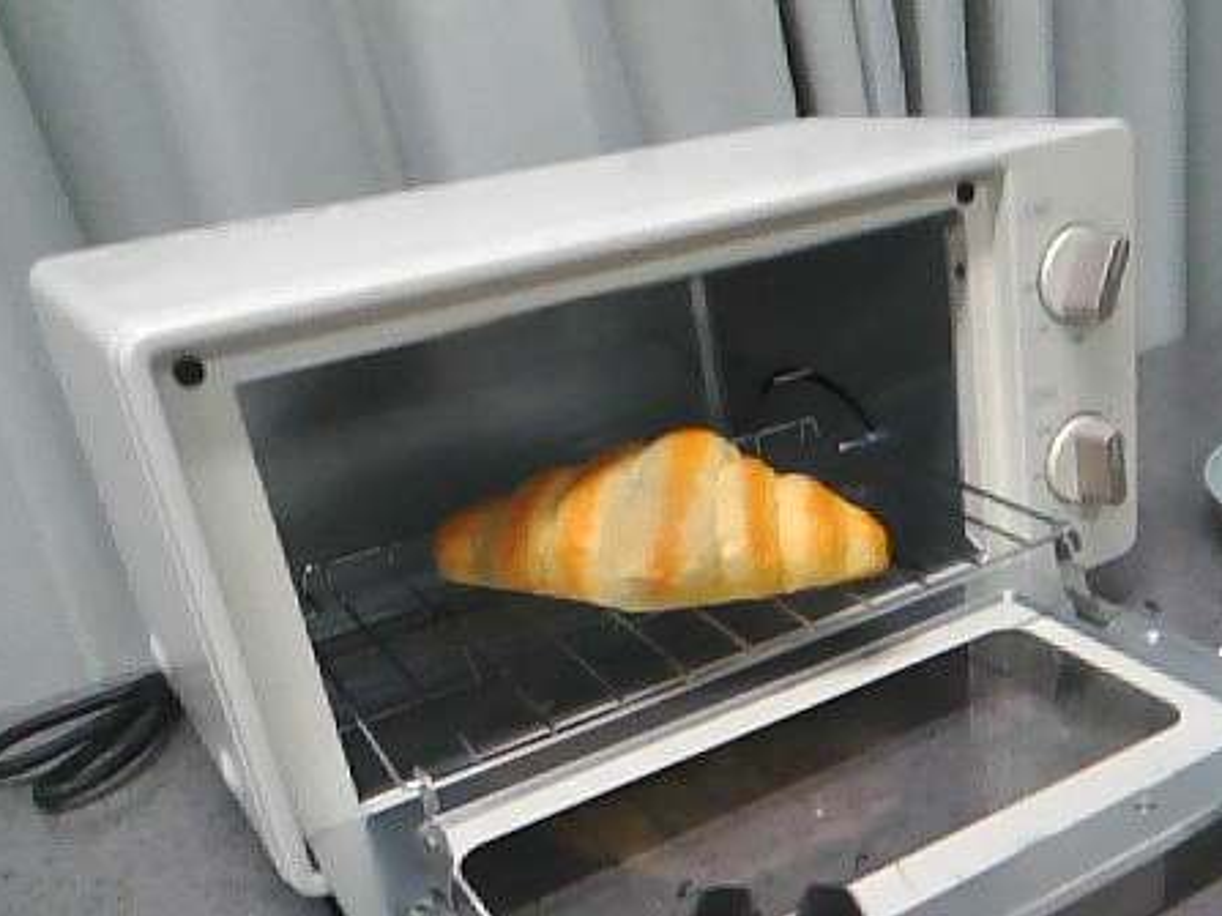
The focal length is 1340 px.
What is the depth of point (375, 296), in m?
0.36
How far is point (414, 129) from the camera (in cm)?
66.0
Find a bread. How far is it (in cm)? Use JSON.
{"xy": [673, 520], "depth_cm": 42.4}
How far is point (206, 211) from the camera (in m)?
0.60
